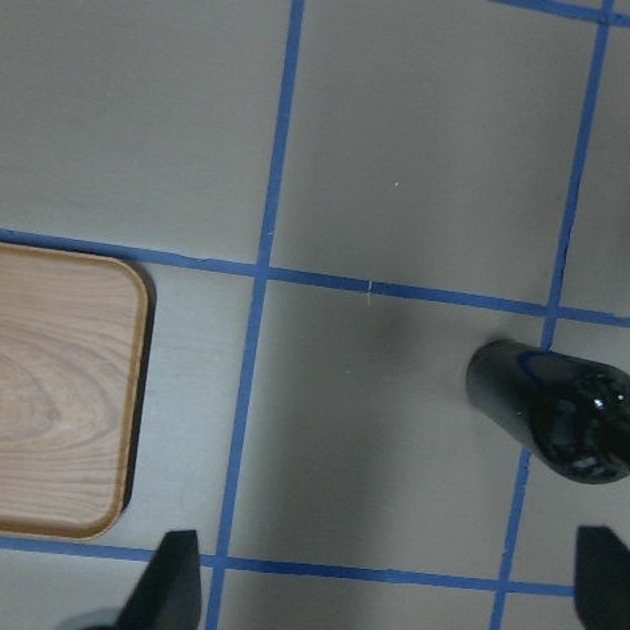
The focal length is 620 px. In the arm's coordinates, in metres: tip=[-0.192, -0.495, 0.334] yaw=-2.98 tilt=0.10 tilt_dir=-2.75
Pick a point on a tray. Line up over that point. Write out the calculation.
Tray: at (28, 338)
Spot straight below the gripper: (312, 358)
Error right in the image ~ -0.219 m
Error up in the image ~ 0.022 m
Image right, in the arm's axes = (cos(yaw), sin(yaw)) = (cos(-2.98), sin(-2.98)) = (-0.987, -0.161)
Image up, in the arm's axes = (-sin(yaw), cos(yaw)) = (0.161, -0.987)
Move = error right * image right + error up * image up = -0.219 * (-0.987, -0.161) + 0.022 * (0.161, -0.987) = (0.220, 0.014) m
Target = tip + move = (-0.192, -0.495) + (0.220, 0.014) = (0.028, -0.481) m
Length of the move = sqrt(0.220**2 + 0.014**2) = 0.220 m
Lined up before moving (within 0.02 m)? 0.220 >= 0.02, so no
